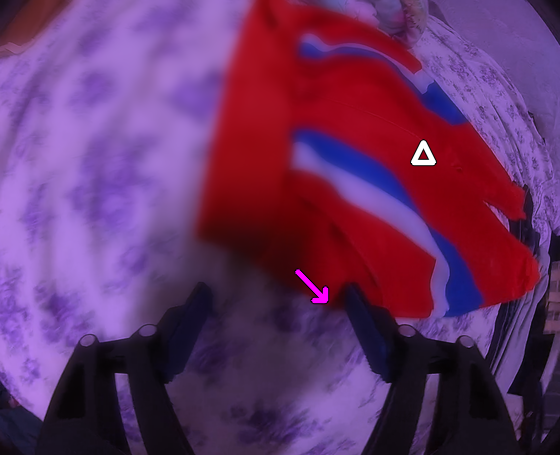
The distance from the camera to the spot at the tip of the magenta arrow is 5 in.
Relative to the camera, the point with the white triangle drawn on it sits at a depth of 6 in.
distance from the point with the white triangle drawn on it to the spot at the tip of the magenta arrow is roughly 6 in
